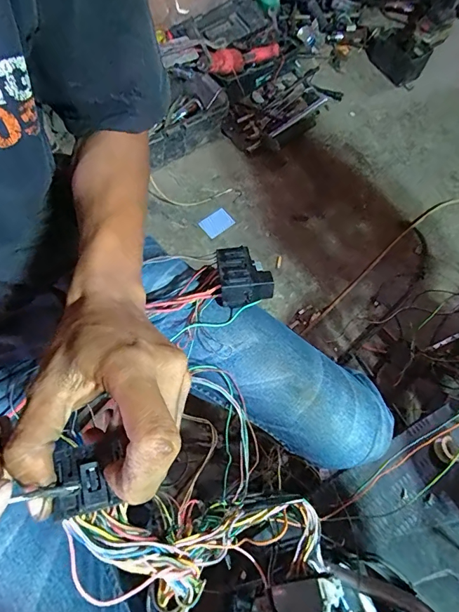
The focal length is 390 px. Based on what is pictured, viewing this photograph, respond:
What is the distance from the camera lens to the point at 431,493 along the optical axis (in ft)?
2.00

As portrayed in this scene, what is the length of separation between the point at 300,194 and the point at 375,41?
0.71 metres

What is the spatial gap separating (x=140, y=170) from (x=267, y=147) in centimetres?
92.3

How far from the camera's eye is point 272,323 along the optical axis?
1.538 ft

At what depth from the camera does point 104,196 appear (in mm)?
331

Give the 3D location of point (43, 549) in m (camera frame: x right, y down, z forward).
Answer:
(-0.168, 0.220, 0.356)

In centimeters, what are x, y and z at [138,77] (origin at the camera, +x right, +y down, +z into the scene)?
(-7.8, -19.6, 33.7)

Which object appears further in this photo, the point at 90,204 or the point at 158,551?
the point at 90,204

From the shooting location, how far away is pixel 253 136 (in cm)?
121.2

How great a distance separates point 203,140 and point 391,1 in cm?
98.8

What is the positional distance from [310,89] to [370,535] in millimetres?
1292

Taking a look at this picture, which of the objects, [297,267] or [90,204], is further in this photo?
[297,267]

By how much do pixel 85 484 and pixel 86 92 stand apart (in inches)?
11.96

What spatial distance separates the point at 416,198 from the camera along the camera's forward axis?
3.883ft

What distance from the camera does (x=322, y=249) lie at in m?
1.09

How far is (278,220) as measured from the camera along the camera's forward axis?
110.5 centimetres

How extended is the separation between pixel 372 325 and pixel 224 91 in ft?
2.49

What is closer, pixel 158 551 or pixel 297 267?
pixel 158 551

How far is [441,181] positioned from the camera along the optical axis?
1.22 meters

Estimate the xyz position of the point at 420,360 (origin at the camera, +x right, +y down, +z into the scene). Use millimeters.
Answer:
(461, 132, 954)

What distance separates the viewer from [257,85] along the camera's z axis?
4.250 ft

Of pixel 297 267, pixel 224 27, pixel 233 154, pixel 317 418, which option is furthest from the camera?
pixel 224 27

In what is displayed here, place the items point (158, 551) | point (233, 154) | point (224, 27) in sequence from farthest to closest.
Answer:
1. point (224, 27)
2. point (233, 154)
3. point (158, 551)
